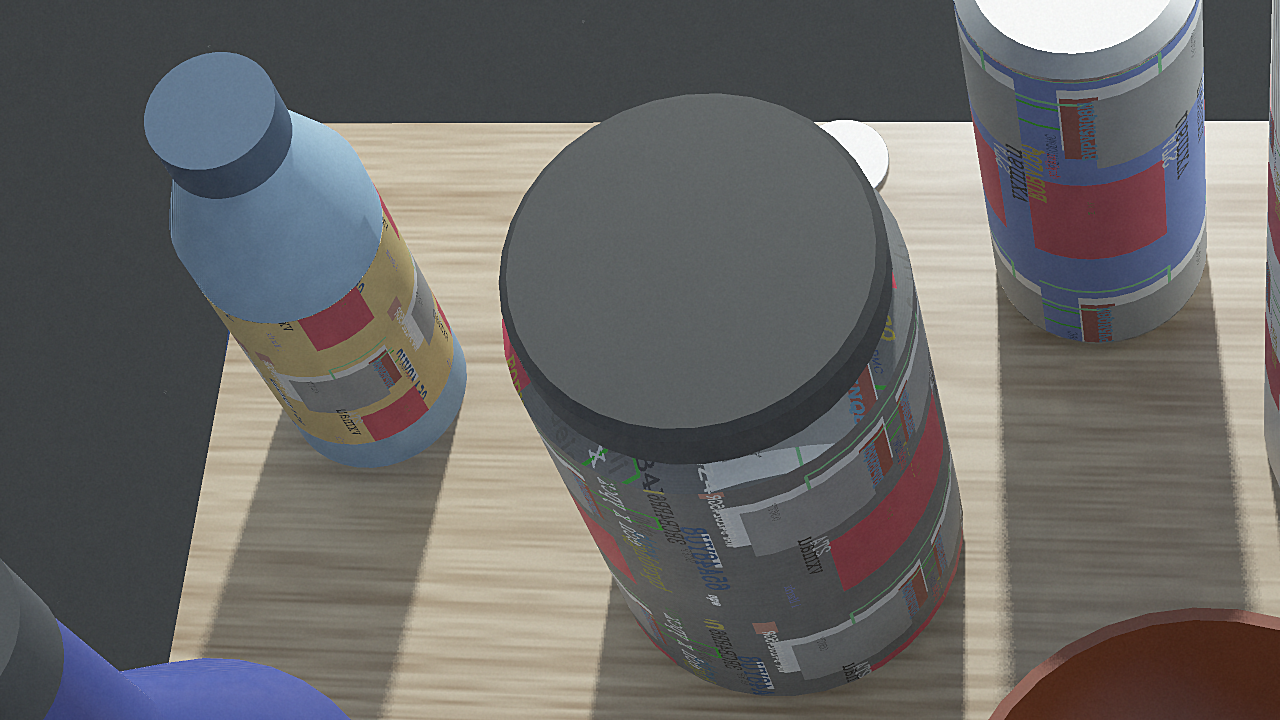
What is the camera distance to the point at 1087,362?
715mm

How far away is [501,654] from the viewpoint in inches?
27.95

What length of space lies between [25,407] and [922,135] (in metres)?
1.018

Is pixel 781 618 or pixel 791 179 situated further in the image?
pixel 781 618

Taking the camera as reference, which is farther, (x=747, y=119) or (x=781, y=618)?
(x=781, y=618)

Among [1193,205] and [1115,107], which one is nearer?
[1115,107]

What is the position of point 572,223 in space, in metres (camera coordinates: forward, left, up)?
(0.587, 0.014, 0.028)

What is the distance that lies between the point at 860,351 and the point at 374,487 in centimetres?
20.6

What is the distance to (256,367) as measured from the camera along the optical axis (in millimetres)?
704

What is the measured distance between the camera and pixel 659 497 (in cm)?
58.2

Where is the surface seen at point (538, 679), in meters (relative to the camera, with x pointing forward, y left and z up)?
(0.705, 0.025, -0.079)

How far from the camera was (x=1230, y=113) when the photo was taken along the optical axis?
5.275 ft

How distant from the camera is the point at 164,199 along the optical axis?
171.6 cm

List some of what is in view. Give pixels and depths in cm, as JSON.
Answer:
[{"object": "bottle", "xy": [304, 264], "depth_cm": 65.0}]

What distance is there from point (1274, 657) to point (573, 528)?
7.03 inches

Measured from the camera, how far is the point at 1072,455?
705 mm

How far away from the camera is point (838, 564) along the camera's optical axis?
62.4 centimetres

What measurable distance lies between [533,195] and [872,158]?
180 millimetres
